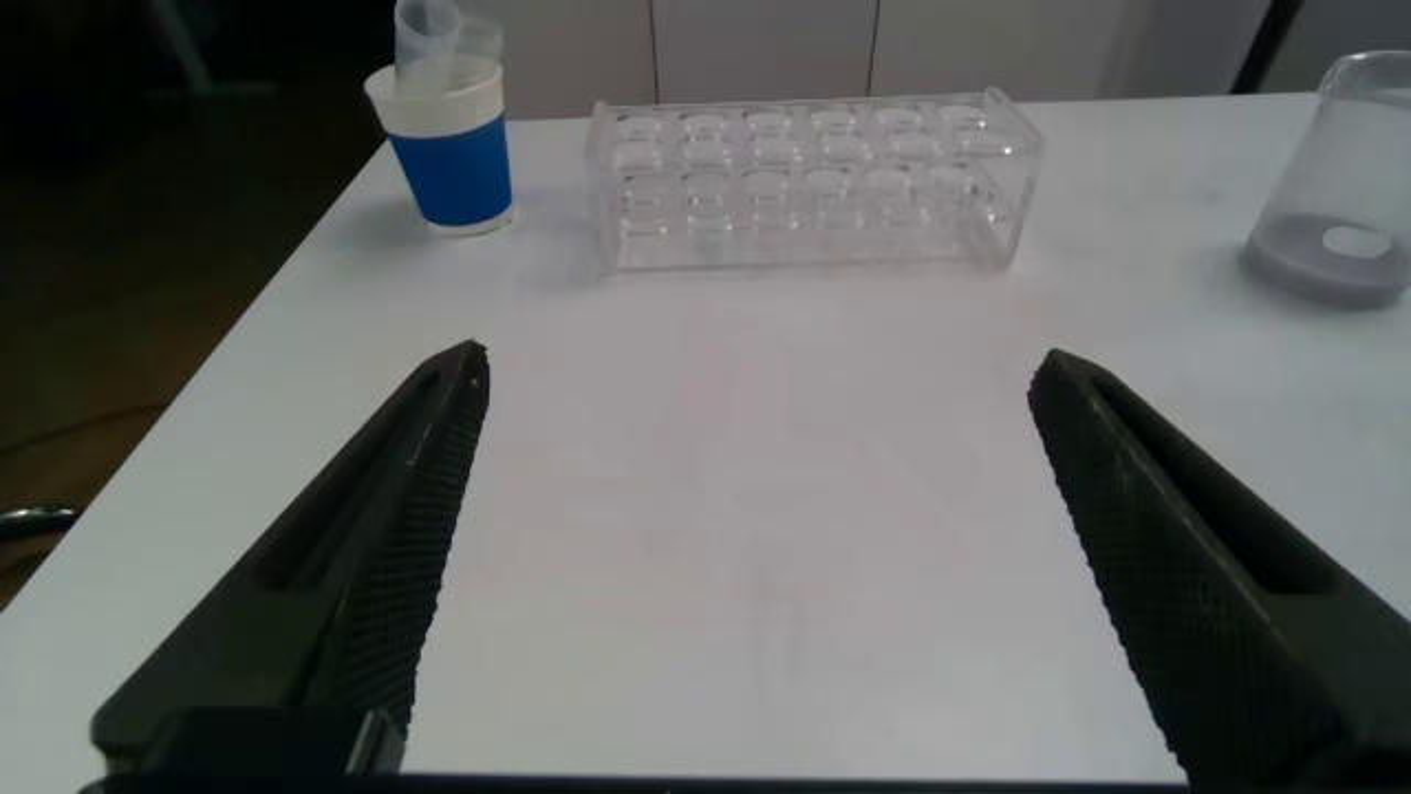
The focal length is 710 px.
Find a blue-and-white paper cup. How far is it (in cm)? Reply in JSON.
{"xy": [444, 129], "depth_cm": 40.2}
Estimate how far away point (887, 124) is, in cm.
39.6
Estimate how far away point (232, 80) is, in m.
3.025
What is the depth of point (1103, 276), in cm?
39.3
